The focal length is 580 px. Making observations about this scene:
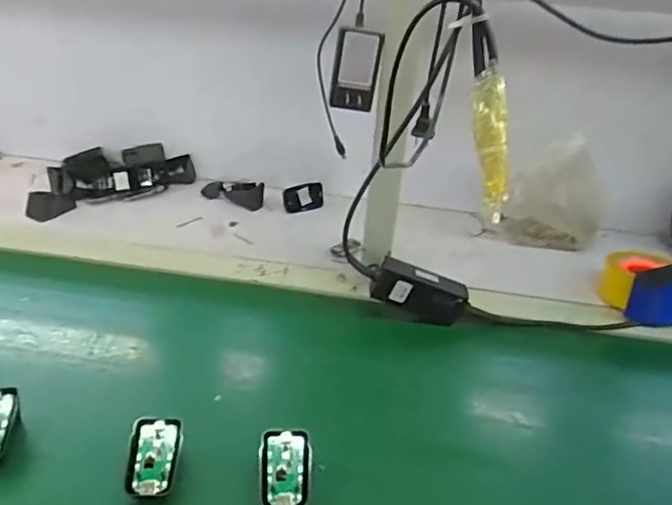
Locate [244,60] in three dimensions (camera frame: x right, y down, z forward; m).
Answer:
(-0.151, -0.315, 0.952)

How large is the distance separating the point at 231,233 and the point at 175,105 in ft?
1.045

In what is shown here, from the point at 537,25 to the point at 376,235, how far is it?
1.352 feet

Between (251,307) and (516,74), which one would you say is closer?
(251,307)

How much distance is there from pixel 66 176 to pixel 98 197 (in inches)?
2.29

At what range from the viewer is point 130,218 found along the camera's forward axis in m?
0.899

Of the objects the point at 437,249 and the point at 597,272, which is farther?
the point at 437,249

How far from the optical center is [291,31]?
873 mm

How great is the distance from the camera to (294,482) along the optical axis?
1.666 feet

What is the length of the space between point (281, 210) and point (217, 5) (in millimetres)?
341

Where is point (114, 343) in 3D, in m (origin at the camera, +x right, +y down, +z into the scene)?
(-0.259, 0.106, 0.673)

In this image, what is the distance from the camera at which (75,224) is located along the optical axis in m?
0.872

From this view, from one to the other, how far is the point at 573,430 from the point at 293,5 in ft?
2.350

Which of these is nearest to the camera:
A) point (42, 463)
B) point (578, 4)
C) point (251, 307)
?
point (42, 463)

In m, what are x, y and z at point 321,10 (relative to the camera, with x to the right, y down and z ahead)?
(-0.020, -0.342, 0.818)

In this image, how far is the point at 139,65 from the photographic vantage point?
1.035 m

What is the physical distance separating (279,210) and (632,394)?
22.35 inches

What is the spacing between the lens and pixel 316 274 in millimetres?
803

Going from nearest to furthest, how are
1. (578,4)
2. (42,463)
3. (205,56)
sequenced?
(42,463) → (578,4) → (205,56)

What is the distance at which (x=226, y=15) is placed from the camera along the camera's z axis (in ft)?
3.034

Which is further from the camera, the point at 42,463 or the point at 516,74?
the point at 516,74

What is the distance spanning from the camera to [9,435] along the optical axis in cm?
53.3

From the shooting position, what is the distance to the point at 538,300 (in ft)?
2.646
